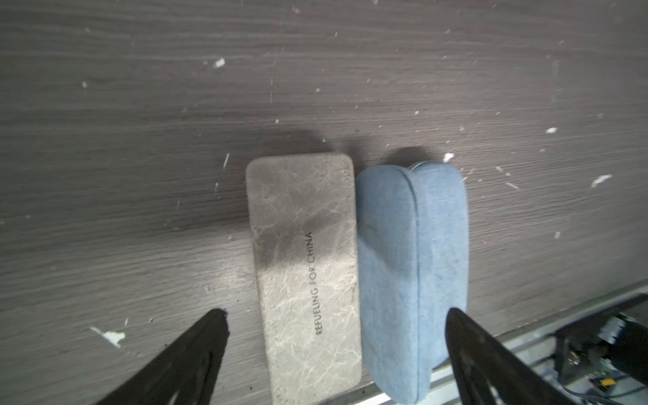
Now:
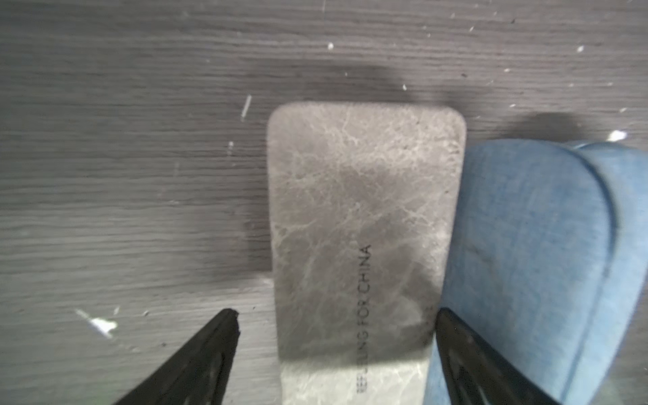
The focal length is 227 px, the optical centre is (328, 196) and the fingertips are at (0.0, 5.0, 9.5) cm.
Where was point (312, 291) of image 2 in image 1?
[280, 265]
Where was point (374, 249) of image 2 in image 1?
[313, 234]
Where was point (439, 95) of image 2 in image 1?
[345, 142]
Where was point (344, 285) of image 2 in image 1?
[299, 259]
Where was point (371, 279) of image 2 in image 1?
[314, 253]
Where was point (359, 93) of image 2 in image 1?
[297, 146]
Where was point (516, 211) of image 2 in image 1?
[381, 201]
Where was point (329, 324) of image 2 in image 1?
[293, 286]
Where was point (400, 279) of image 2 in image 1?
[331, 251]
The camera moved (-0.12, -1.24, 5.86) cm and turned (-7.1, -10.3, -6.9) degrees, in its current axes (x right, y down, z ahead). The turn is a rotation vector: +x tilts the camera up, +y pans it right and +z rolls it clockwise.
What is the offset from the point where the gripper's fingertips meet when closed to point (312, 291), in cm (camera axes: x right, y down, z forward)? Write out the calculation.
In image 1: (280, 265)
Lens distortion: small
Corrected for the turn = (280, 265) rotated by (7.1, 10.3, 6.9) degrees = (316, 231)
Shift in y = 231 - 291 = -60 px
Pixels from centre = 231 - 196 = 35 px
Depth = (focal length * move down - pixels from centre * move ahead) / shift = (227 * (-1.24) - 35 * 5.86) / (-60) = (-281.48 - 205.1) / (-60) = -486.58 / (-60) = 8.1 cm
Right of the camera ≈ -0.6 cm
Down from the camera ≈ 3.2 cm
From the fingertips = (right, down, depth) - fingertips = (-0.6, 3.2, 8.1) - (0.0, 5.0, 9.5) = (-0.6, -1.8, -1.4) cm
Is that point where the fingertips would close? no
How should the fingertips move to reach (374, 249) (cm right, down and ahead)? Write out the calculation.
In image 1: (313, 234)
Lens distortion: small
Corrected for the turn = (313, 234) rotated by (7.1, 10.3, 6.9) degrees = (351, 206)
Shift in y = 206 - 249 = -43 px
Pixels from centre = 206 - 196 = 10 px
Depth = (focal length * move down - pixels from centre * move ahead) / shift = (227 * (-1.24) - 10 * 5.86) / (-43) = (-281.48 - 58.6) / (-43) = -340.08 / (-43) = 7.9 cm
Right of the camera = (x - centre x) * depth / focal length = (374 - 328) * 7.9 / 227 = 1.6 cm
Down from the camera = (y - centre y) * depth / focal length = (249 - 196) * 7.9 / 227 = 1.8 cm
From the fingertips = (right, down, depth) - fingertips = (1.6, 1.8, 7.9) - (0.0, 5.0, 9.5) = (1.6, -3.2, -1.6) cm
Is that point where the fingertips would close? no
